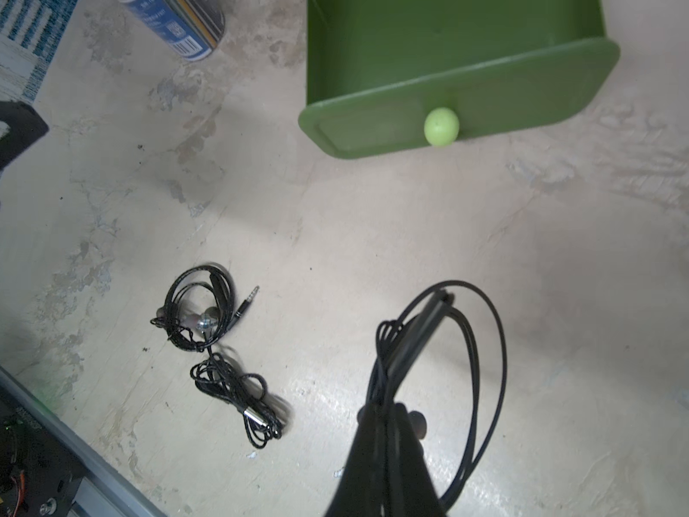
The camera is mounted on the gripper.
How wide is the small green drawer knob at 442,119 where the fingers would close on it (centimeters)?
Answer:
2.4 centimeters.
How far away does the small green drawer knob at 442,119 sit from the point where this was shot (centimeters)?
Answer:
19.9 centimeters.
